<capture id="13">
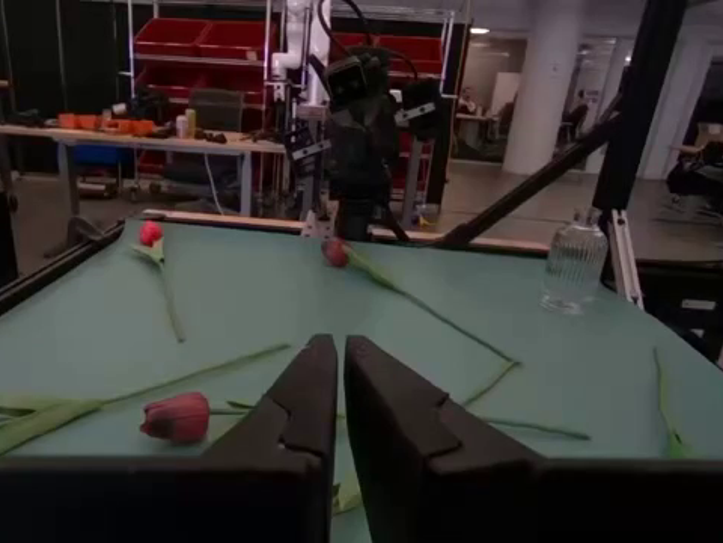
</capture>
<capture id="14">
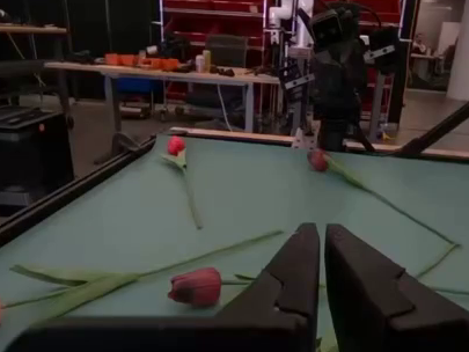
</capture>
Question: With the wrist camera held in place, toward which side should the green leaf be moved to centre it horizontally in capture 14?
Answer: right

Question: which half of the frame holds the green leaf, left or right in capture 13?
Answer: left

